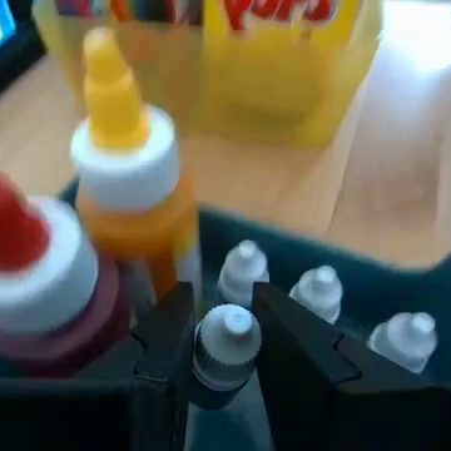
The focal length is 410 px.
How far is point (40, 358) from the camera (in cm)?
9.1
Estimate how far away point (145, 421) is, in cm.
3.9
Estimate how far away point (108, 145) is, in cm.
9.7
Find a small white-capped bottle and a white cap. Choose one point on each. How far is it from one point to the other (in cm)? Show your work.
Small white-capped bottle: at (402, 340), depth ≈ 12.1 cm
White cap: at (317, 290), depth ≈ 13.2 cm
Gap in the image plane ≈ 2.6 cm
Depth gap = 13.2 − 12.1 = 1.1 cm
Straight-line distance = √(gap in the image plane² + depth gap²) = √(2.6² + 1.1²) = 2.8 cm
